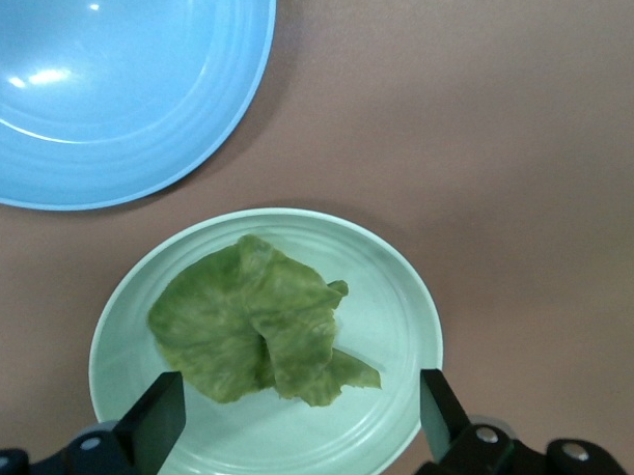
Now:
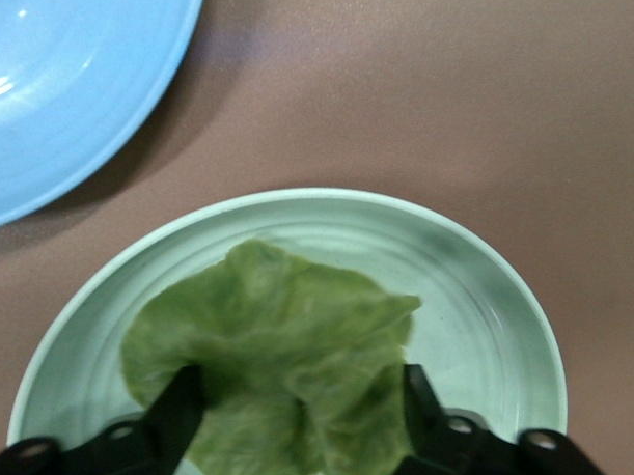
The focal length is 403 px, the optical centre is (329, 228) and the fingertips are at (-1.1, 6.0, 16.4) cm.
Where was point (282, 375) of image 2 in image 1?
[252, 320]
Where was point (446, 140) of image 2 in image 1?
[394, 186]
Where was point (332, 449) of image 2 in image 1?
[279, 368]
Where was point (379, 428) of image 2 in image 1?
[311, 361]
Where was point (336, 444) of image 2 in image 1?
[282, 366]
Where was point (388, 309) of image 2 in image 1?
[326, 295]
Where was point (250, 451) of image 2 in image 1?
[228, 370]
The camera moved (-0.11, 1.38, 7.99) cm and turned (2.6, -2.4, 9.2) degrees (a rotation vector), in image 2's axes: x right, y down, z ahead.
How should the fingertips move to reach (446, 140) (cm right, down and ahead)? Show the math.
Same point in image 1: (394, 186)
Lens distortion: small
Corrected for the turn = (394, 186) rotated by (-2.6, 2.4, -9.2) degrees = (405, 193)
Disparity in y = 193 - 140 = 53 px
Pixels from centre = 193 - 228 = -35 px
Depth = (focal length × move down - pixels from centre × move ahead) / disparity = (403 × 1.38 - (-35) × 7.99) / 53 = (556.14 - (-279.65)) / 53 = 835.79 / 53 = 15.8 cm
Right of the camera = (x - centre x) × depth / focal length = (446 - 329) × 15.8 / 403 = 4.6 cm
Down from the camera = (y - centre y) × depth / focal length = (140 - 228) × 15.8 / 403 = -3.5 cm
From the fingertips = (right, down, depth) - fingertips = (4.6, -3.5, 15.8) - (-1.1, 6.0, 16.4) = (5.7, -9.5, -0.6) cm
Between the fingers? no
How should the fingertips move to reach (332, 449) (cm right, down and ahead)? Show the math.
Same point in image 1: (279, 368)
Lens distortion: small
Corrected for the turn = (279, 368) rotated by (-2.6, 2.4, -9.2) degrees = (320, 393)
Disparity in y = 393 - 449 = -56 px
Pixels from centre = 393 - 228 = 165 px
Depth = (focal length × move down - pixels from centre × move ahead) / disparity = (403 × 1.38 - 165 × 7.99) / (-56) = (556.14 - 1318.35) / (-56) = -762.21 / (-56) = 13.6 cm
Right of the camera = (x - centre x) × depth / focal length = (332 - 329) × 13.6 / 403 = 0.1 cm
Down from the camera = (y - centre y) × depth / focal length = (449 - 228) × 13.6 / 403 = 7.5 cm
From the fingertips = (right, down, depth) - fingertips = (0.1, 7.5, 13.6) - (-1.1, 6.0, 16.4) = (1.2, 1.5, -2.8) cm
Between the fingers? maybe
